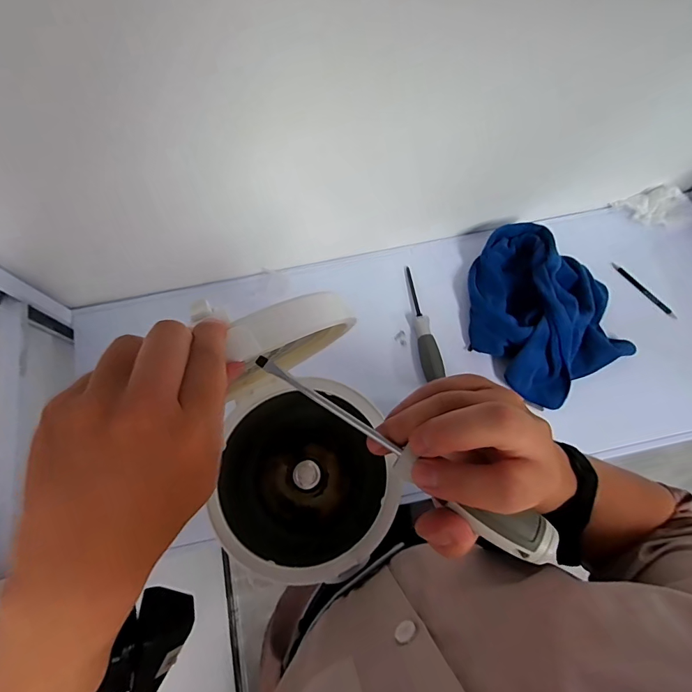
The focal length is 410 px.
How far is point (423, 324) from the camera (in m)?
0.641
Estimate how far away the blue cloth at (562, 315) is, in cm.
63.3
